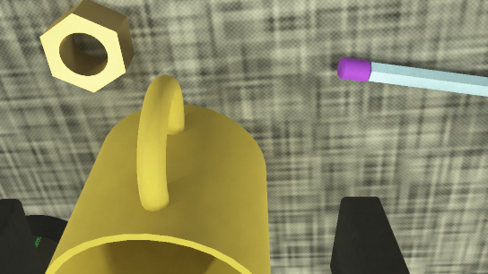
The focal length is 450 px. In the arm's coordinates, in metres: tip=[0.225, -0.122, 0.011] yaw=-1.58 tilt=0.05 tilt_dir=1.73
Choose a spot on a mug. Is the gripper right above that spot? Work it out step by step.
Mug: at (189, 215)
Where the gripper would land: (216, 29)
Offset right in the picture: about -0.006 m
Offset up in the picture: about -0.041 m
Picture right, in the arm's axes = (cos(yaw), sin(yaw)) = (cos(-1.58), sin(-1.58)) = (-0.009, -1.000)
Picture up, in the arm's axes = (-sin(yaw), cos(yaw)) = (1.000, -0.009)
Move = offset right * picture right + offset up * picture up = -0.006 * (-0.009, -1.000) + (-0.041) * (1.000, -0.009) = (-0.041, 0.006) m
Goal = tip + move = (0.225, -0.122) + (-0.041, 0.006) = (0.184, -0.116) m
Length of the move = sqrt((-0.041)^2 + 0.006^2) = 0.041 m
Lined up (within 0.02 m)? 0.041 >= 0.02, so no
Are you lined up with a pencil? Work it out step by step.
Pencil: at (422, 78)
Where the gripper would land: (216, 29)
Offset right in the picture: about 0.088 m
Offset up in the picture: about -0.018 m
Picture right, in the arm's axes = (cos(yaw), sin(yaw)) = (cos(-1.58), sin(-1.58)) = (-0.009, -1.000)
Picture up, in the arm's axes = (-sin(yaw), cos(yaw)) = (1.000, -0.009)
Move = offset right * picture right + offset up * picture up = 0.088 * (-0.009, -1.000) + (-0.018) * (1.000, -0.009) = (-0.019, -0.088) m
Goal = tip + move = (0.225, -0.122) + (-0.019, -0.088) = (0.206, -0.210) m
Length of the move = sqrt((-0.019)^2 + (-0.088)^2) = 0.090 m
Lined up (within 0.02 m)? 0.090 >= 0.02, so no
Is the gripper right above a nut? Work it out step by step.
Nut: at (83, 64)
Where the gripper would land: (216, 29)
Offset right in the picture: about -0.059 m
Offset up in the picture: about -0.014 m
Picture right, in the arm's axes = (cos(yaw), sin(yaw)) = (cos(-1.58), sin(-1.58)) = (-0.009, -1.000)
Picture up, in the arm's axes = (-sin(yaw), cos(yaw)) = (1.000, -0.009)
Move = offset right * picture right + offset up * picture up = -0.059 * (-0.009, -1.000) + (-0.014) * (1.000, -0.009) = (-0.013, 0.059) m
Goal = tip + move = (0.225, -0.122) + (-0.013, 0.059) = (0.212, -0.063) m
Length of the move = sqrt((-0.013)^2 + 0.059^2) = 0.060 m
Lined up (within 0.02 m)? 0.060 >= 0.02, so no
